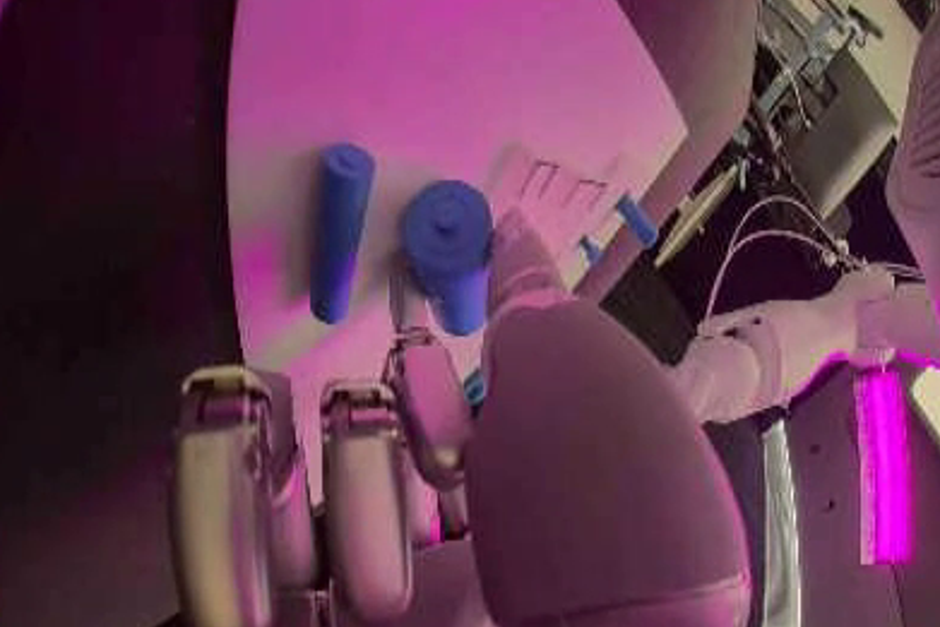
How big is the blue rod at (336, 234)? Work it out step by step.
Real size ≈ 4.8 cm
Edges: (324, 322), (350, 144)
Apparent size = √((350 − 324)² + (322 − 144)²) = 180 px
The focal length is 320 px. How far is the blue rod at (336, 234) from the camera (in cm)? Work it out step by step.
Distance = focal length × real size / apparent size = 320 × 4.8 / 180 = 8.5 cm
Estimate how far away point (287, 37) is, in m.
0.049
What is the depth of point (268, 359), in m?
0.113
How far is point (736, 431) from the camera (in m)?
2.233
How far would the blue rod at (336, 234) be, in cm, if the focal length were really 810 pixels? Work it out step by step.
Distance = focal length × real size / apparent size = 810 × 4.8 / 180 = 21.6 cm
